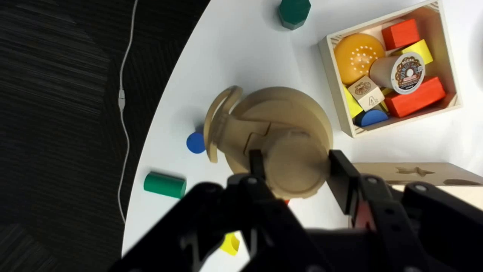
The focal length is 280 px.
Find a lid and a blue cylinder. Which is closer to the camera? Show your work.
Lid: at (296, 166), depth ≈ 15.9 cm
Blue cylinder: at (195, 143), depth ≈ 36.5 cm
Compare the depths: 15.9 < 36.5
Closer: lid
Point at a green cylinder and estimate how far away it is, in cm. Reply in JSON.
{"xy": [165, 185], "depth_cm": 41.5}
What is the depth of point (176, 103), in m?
0.413
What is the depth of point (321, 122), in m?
0.184
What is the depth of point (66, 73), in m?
1.081
